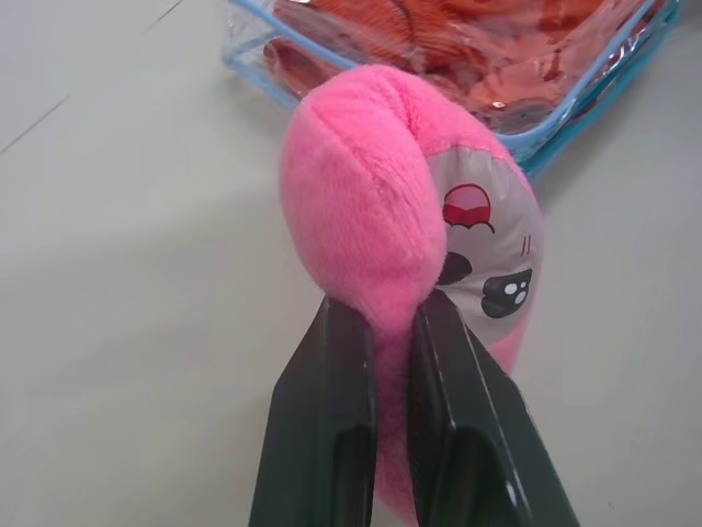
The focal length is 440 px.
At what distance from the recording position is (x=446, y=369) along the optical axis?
0.208ft

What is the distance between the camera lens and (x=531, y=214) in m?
0.098

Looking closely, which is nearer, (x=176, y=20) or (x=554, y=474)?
(x=554, y=474)

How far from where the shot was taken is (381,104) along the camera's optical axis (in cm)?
8.4

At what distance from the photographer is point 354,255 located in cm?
7.2

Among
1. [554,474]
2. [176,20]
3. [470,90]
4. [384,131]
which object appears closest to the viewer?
[554,474]

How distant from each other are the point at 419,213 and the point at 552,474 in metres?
0.042

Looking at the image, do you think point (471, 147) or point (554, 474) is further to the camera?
point (471, 147)

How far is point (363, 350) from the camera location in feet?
0.211

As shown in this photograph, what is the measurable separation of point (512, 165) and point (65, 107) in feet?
0.917

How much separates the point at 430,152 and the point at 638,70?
225 mm

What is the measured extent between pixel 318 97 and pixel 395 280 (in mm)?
39

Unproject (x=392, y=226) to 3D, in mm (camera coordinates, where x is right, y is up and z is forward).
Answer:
(7, 6, 71)

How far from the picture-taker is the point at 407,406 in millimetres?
76

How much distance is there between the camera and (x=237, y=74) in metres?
0.258

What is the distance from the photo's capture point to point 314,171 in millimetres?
78

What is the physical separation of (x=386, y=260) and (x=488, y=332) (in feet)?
0.158

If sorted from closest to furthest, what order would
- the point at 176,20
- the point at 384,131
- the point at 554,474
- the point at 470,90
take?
the point at 554,474, the point at 384,131, the point at 470,90, the point at 176,20

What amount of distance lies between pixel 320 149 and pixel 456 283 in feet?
0.149

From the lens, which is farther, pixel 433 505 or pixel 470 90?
pixel 470 90

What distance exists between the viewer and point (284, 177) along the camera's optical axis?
85 mm

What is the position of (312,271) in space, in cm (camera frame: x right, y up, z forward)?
(-0.7, -0.1, 7.9)

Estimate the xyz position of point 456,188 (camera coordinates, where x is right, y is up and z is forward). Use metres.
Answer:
(0.022, 0.016, 0.090)
